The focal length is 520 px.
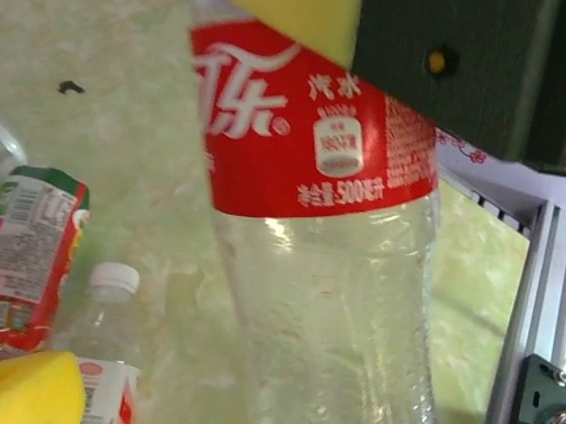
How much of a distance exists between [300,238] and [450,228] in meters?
0.463

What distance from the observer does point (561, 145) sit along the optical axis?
8.8 centimetres

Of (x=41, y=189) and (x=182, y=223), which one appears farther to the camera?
(x=182, y=223)

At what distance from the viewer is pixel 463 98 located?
8.5 cm

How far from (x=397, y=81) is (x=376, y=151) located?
0.029 m

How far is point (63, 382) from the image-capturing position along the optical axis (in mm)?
94

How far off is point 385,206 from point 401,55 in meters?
0.043

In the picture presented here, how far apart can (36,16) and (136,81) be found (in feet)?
0.387

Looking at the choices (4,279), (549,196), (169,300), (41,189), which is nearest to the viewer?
(4,279)

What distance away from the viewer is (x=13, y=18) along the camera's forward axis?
0.504 meters

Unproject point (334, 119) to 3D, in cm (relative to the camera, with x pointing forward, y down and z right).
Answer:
(11.2, -2.0, 1.1)

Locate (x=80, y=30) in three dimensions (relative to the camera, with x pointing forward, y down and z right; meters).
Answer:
(0.524, -0.183, -0.203)

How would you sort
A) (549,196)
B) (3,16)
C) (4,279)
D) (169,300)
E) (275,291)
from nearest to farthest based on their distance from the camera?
(275,291), (4,279), (169,300), (3,16), (549,196)

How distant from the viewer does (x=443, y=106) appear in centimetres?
8.7

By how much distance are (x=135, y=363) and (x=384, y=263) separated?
0.307 meters

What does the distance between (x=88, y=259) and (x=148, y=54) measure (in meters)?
0.235

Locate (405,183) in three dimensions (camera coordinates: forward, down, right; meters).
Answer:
(0.121, -0.007, 0.029)

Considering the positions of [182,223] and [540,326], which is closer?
[182,223]

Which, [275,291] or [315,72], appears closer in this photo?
[315,72]

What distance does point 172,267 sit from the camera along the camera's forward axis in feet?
1.420

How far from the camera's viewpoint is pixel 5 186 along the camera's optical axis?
1.199 feet

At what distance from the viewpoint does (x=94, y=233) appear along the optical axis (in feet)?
1.399

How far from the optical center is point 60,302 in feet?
1.289
